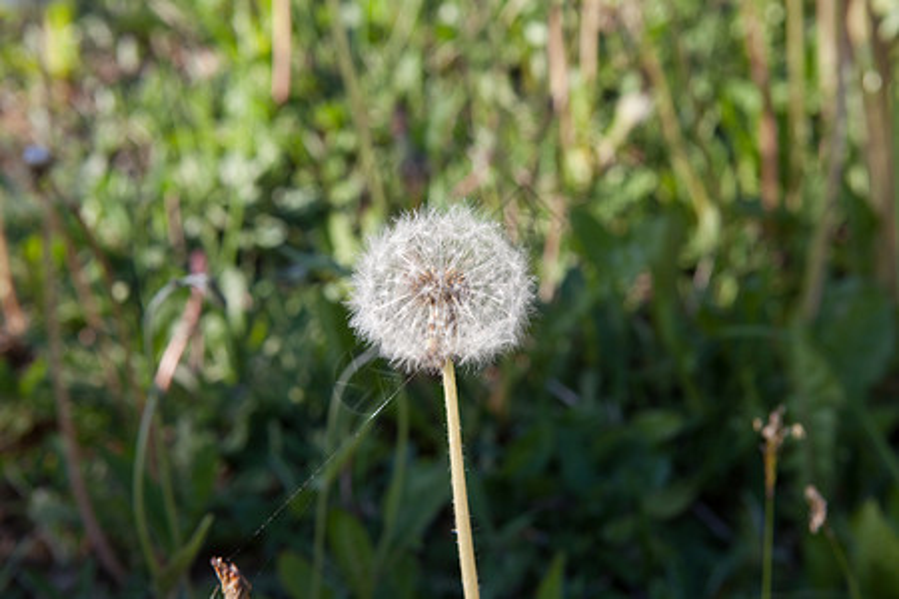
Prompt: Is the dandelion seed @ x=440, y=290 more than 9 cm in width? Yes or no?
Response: No

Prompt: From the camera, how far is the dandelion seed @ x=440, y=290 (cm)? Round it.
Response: 36 cm

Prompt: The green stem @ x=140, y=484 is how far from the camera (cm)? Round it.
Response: 49 cm

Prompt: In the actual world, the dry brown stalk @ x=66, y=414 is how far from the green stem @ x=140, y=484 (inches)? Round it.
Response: 4 in

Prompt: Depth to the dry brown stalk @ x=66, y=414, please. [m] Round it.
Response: 0.57 m

